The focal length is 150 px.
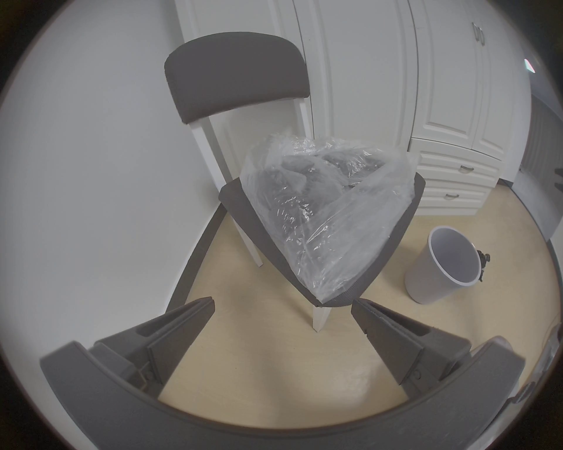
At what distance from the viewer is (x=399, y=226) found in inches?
6.94

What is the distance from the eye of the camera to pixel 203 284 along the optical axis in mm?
653

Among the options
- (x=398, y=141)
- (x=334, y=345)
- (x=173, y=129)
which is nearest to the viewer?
(x=334, y=345)

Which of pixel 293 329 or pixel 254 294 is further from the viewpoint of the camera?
pixel 254 294

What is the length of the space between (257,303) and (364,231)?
553 millimetres

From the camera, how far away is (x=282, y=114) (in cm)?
46.7

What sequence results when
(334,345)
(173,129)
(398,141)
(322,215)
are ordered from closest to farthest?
(322,215) < (334,345) < (398,141) < (173,129)

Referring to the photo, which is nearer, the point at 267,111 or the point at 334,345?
the point at 334,345

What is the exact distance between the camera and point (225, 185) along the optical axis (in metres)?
0.369

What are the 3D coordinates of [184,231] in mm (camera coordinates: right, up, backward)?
(-461, -27, -647)

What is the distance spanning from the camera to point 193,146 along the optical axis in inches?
27.14

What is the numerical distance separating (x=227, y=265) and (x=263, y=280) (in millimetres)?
206

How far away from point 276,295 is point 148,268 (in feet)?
1.684

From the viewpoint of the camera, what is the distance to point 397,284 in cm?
49.6

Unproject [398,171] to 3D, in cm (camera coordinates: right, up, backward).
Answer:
(20.6, 9.4, -21.7)

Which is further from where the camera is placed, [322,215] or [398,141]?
[398,141]

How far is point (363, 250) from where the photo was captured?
0.124 metres

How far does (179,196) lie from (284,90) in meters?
0.612

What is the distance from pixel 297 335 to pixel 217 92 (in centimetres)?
72.5

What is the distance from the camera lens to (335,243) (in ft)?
0.409

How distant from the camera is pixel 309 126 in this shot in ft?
1.491

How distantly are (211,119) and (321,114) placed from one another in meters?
0.423

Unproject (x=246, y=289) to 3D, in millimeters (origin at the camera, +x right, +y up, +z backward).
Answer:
(-146, -272, -609)
